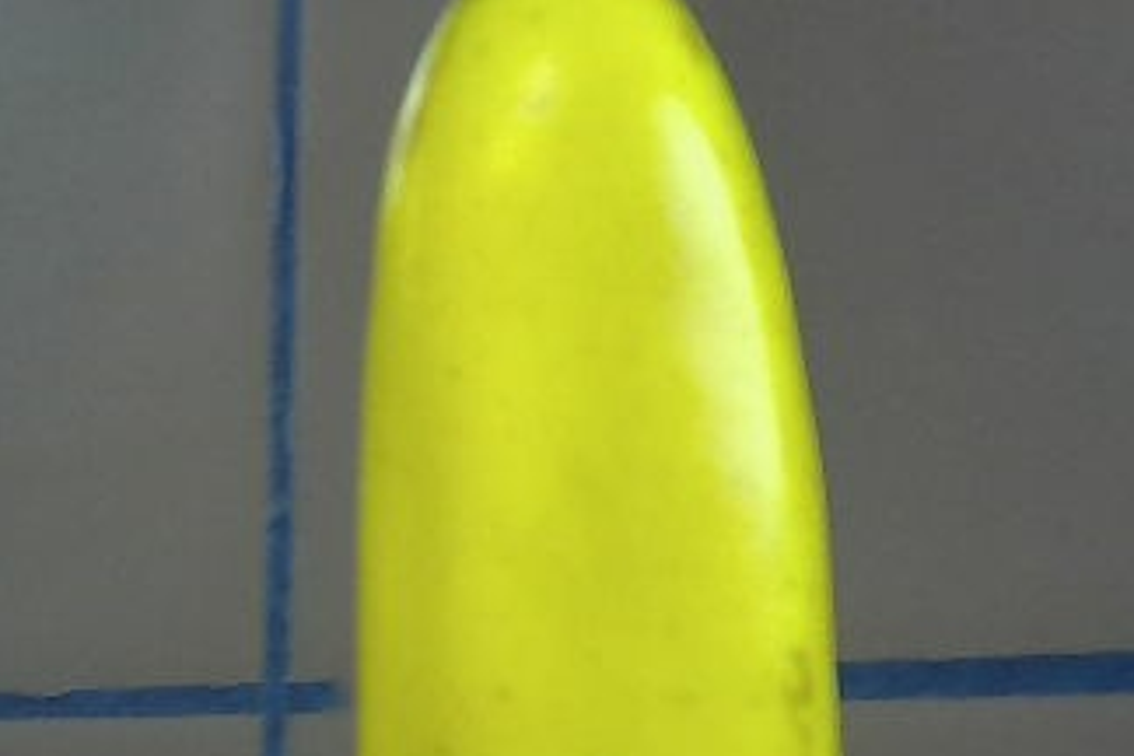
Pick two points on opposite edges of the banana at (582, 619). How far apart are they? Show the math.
Physical size: about 3.6 cm
Edges: (358, 619), (831, 619)
Size in the image = 831 - 358 = 473 px
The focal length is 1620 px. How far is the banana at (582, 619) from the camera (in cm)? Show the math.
Distance = focal length * physical size / size in the image = 1620 * 3.6 / 473 = 12.3 cm
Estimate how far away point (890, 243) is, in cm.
42.8
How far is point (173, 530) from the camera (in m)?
0.537
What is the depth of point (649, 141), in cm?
12.2
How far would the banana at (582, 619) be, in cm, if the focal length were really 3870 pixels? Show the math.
Distance = focal length * physical size / size in the image = 3870 * 3.6 / 473 = 29.5 cm
